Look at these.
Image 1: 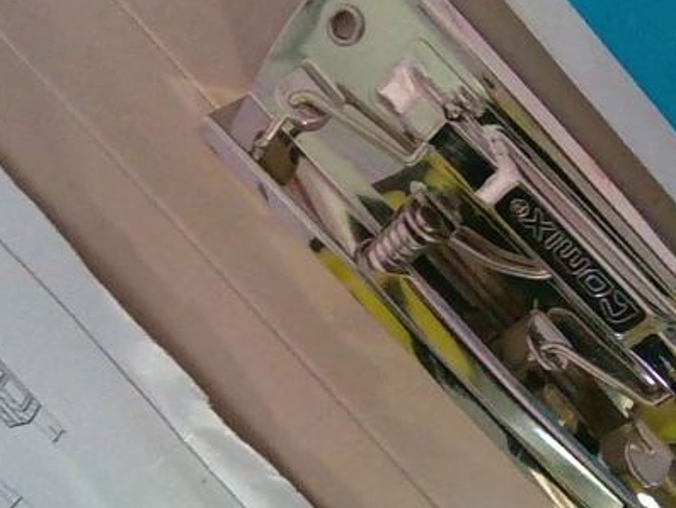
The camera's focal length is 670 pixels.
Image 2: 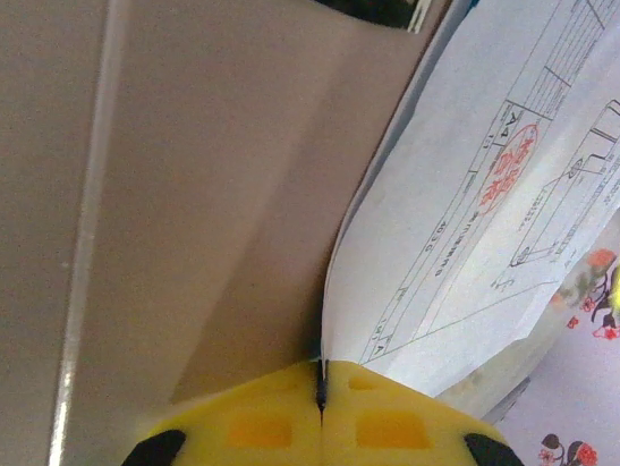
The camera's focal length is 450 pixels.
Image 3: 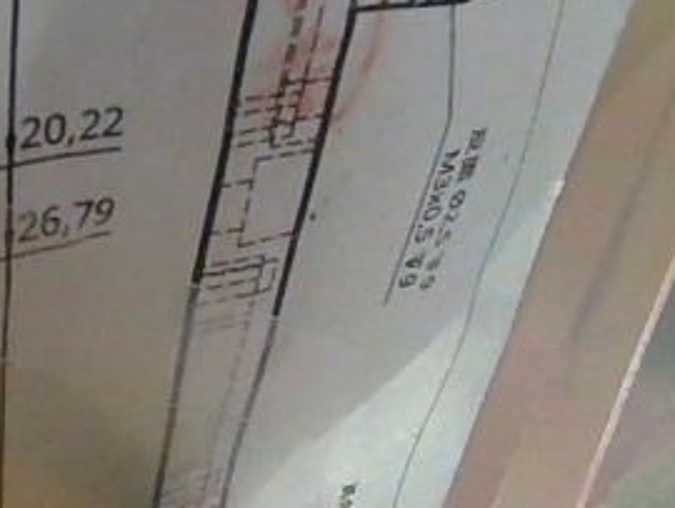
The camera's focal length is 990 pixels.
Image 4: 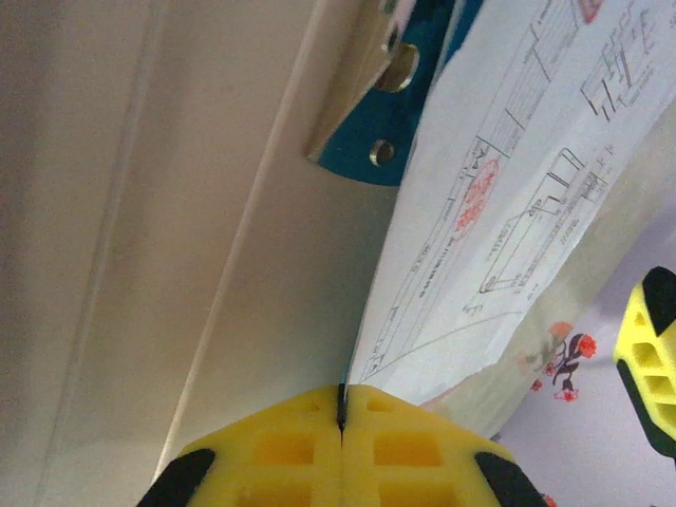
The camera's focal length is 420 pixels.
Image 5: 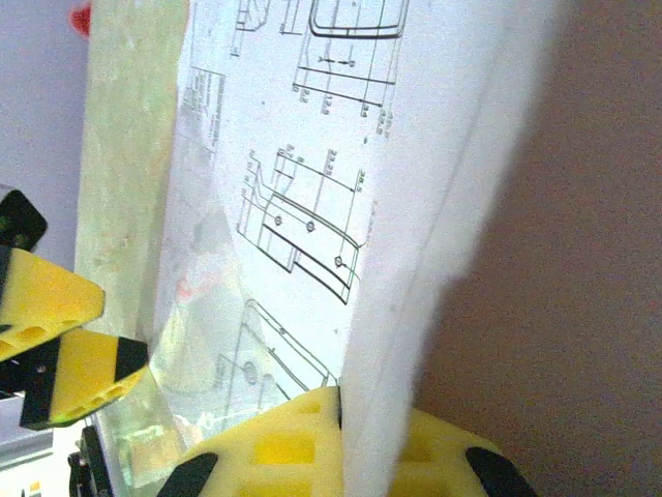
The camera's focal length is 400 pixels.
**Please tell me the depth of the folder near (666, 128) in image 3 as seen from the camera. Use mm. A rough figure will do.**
Depth: 124 mm.

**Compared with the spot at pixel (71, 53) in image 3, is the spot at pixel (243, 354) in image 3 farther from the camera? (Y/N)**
Y

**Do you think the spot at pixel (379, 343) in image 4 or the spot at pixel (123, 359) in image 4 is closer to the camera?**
The spot at pixel (123, 359) in image 4 is nearer the lens.

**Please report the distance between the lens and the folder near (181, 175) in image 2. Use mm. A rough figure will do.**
Roughly 47 mm from the viewpoint.

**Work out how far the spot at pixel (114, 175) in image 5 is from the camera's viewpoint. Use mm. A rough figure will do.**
The camera is 300 mm from the spot at pixel (114, 175) in image 5.

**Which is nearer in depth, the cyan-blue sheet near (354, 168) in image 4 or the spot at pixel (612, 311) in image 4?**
The cyan-blue sheet near (354, 168) in image 4 is closest.

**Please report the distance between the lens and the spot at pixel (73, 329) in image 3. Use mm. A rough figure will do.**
Roughly 69 mm from the viewpoint.

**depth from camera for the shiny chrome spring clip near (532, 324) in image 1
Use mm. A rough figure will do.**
Somewhere near 93 mm.

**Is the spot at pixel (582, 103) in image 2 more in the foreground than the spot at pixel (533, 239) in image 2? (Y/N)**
Y

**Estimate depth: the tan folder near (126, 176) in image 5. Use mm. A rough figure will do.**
275 mm, roughly.

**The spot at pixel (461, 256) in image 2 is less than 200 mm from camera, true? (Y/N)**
Y

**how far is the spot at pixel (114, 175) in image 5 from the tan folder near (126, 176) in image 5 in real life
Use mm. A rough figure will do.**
Close to 34 mm.

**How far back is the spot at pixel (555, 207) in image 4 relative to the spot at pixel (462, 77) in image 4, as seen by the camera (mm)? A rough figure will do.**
Looks like 103 mm.

